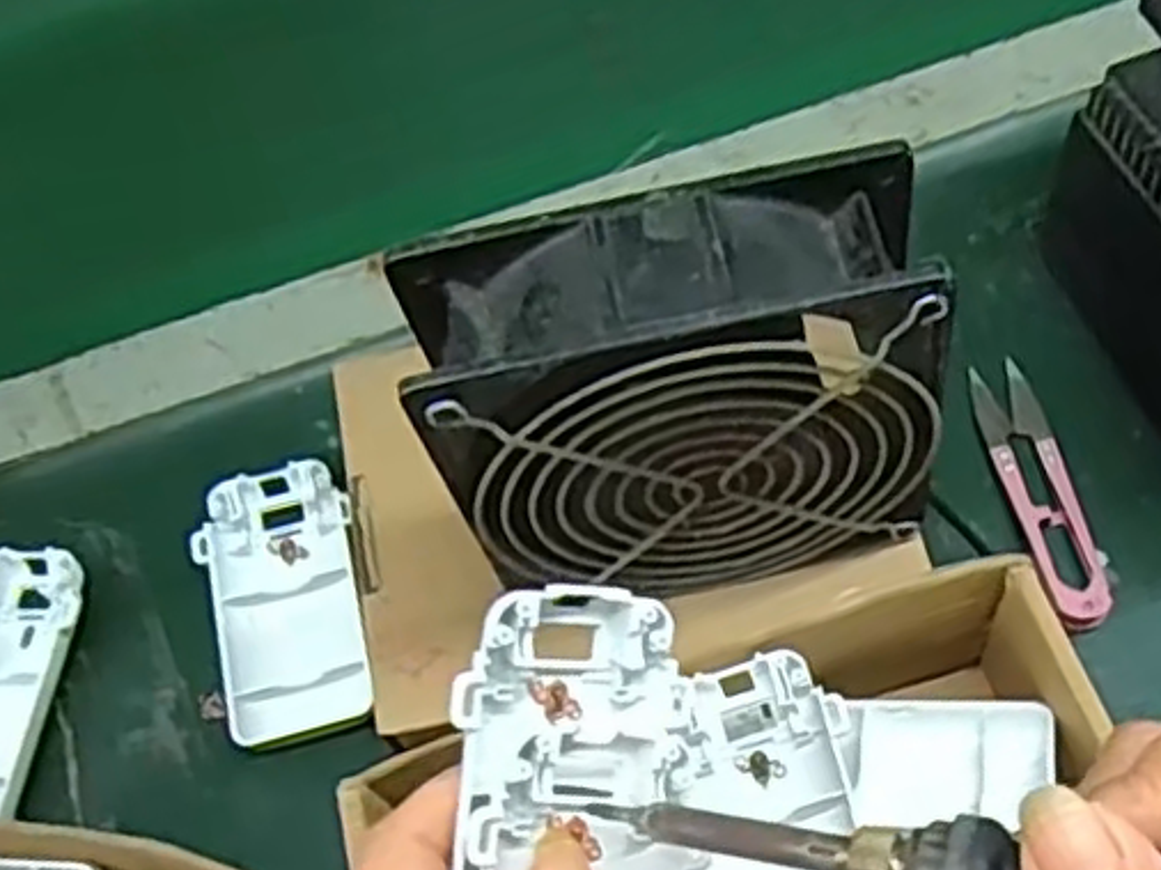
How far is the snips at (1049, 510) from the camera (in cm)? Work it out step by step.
Edges: (971, 367), (1080, 632)
Actual size ≈ 9.6 cm
Size in the image = √((1080 − 971)² + (632 − 367)²) = 287 px
Focal length ≈ 1290 px
Depth = focal length × actual size / size in the image = 1290 × 9.6 / 287 = 43.1 cm
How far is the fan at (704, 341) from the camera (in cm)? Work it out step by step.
Edges: (401, 406), (954, 291)
Actual size ≈ 14.1 cm
Size in the image = √((954 − 401)² + (406 − 291)²) = 565 px
Depth = focal length × actual size / size in the image = 1290 × 14.1 / 565 = 32.2 cm
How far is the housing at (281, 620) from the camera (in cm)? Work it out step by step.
Edges: (258, 473), (312, 736)
Actual size ≈ 8.8 cm
Size in the image = √((312 − 258)² + (736 − 473)²) = 268 px
Depth = focal length × actual size / size in the image = 1290 × 8.8 / 268 = 42.4 cm
